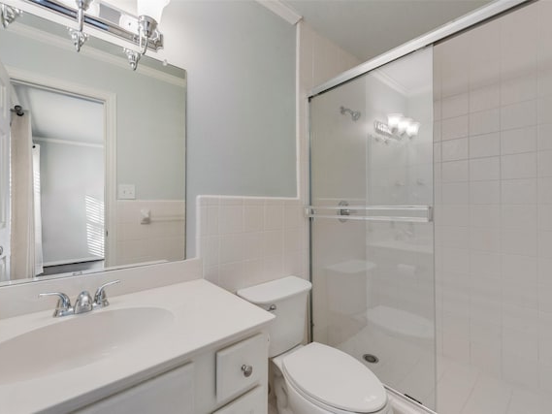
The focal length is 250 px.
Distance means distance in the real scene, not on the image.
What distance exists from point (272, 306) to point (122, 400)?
762 mm

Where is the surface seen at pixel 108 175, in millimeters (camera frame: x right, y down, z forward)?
(-655, -125, 950)

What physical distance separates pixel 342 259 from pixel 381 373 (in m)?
0.66

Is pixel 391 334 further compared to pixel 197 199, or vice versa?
pixel 391 334

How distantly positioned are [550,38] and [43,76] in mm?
2369

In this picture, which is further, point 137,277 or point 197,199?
point 197,199

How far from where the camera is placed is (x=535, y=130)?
4.86ft

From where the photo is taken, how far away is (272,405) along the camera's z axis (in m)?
1.34

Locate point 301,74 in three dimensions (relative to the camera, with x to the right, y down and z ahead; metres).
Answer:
(0.15, -0.84, 1.61)

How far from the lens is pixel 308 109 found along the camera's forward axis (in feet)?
5.42

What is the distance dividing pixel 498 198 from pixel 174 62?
1966 millimetres

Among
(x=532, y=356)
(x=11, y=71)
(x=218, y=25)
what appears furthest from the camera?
(x=532, y=356)

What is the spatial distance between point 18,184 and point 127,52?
0.62 meters

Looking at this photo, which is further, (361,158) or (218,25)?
(361,158)

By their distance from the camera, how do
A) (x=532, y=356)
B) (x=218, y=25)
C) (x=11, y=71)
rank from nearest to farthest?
(x=11, y=71)
(x=218, y=25)
(x=532, y=356)

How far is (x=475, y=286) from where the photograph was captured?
166 cm

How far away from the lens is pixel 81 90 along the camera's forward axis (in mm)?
886

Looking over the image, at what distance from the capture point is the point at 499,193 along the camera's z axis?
1606 millimetres

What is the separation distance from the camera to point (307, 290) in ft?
4.40

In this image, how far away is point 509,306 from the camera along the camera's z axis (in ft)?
5.09

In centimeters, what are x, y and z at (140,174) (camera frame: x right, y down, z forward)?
(-57, -14, 102)

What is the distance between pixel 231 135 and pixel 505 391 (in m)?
2.09

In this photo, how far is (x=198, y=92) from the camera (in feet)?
3.81
